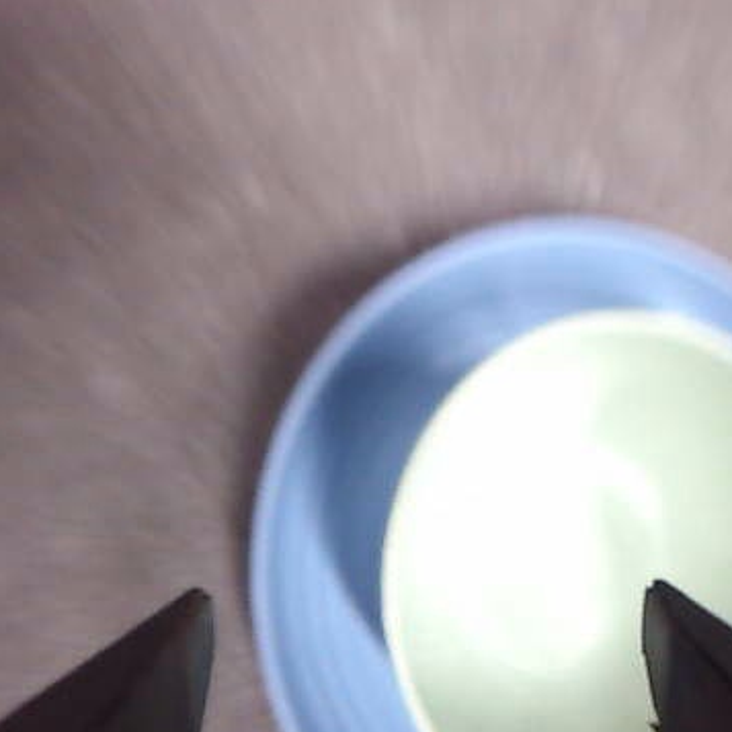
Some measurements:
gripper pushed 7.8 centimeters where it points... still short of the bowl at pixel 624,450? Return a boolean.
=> True
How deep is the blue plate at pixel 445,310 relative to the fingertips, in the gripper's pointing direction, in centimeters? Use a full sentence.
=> The remaining forward travel before the fingers are even with the blue plate at pixel 445,310 is 16.4 centimeters.
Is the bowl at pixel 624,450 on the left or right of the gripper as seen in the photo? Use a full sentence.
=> In the photo, the bowl at pixel 624,450 is found to the right of the gripper.
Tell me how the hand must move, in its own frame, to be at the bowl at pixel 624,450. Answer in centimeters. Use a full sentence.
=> The TCP reaches the bowl at pixel 624,450 after a tool-frame translation of 6.1 centimeters to the right, 5.3 centimeters down and 16.9 centimeters forward.
